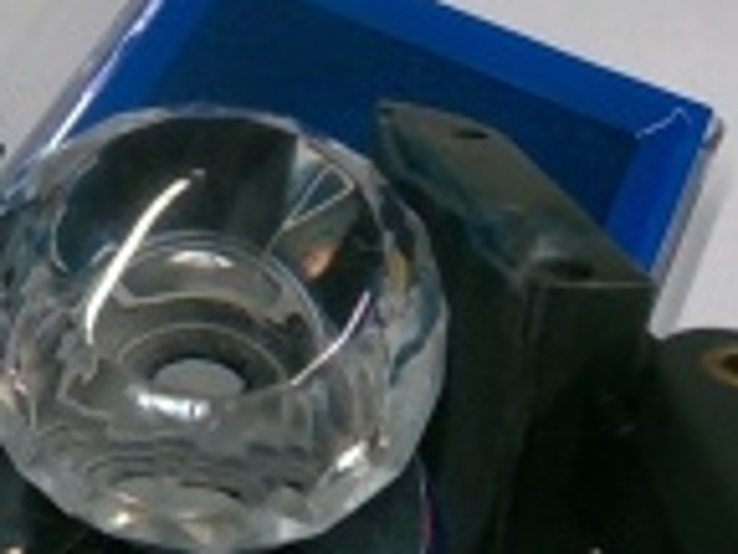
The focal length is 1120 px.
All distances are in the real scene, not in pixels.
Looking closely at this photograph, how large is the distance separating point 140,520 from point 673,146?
0.11 meters

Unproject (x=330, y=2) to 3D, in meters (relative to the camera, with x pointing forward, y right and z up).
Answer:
(0.177, -0.007, 0.043)

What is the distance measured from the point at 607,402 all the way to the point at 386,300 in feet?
0.06

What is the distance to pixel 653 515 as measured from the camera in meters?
0.08

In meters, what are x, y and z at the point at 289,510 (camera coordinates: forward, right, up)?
(0.086, -0.006, -0.018)

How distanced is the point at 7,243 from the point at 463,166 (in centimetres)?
4.0

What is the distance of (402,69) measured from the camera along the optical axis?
0.570ft

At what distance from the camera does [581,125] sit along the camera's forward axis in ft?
0.57

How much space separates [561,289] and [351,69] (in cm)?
9.6

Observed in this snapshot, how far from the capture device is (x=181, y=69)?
165mm

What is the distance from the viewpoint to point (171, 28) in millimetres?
167

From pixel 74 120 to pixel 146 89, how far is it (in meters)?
0.01

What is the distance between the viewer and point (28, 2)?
0.19 meters

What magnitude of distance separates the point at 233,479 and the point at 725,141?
13.4 centimetres

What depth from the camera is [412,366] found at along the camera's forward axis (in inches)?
3.58

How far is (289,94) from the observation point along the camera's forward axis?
0.547 feet

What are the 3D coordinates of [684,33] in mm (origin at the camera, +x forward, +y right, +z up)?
(205, 52, 42)

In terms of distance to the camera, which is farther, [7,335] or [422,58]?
[422,58]

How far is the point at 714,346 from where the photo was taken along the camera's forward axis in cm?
8.6
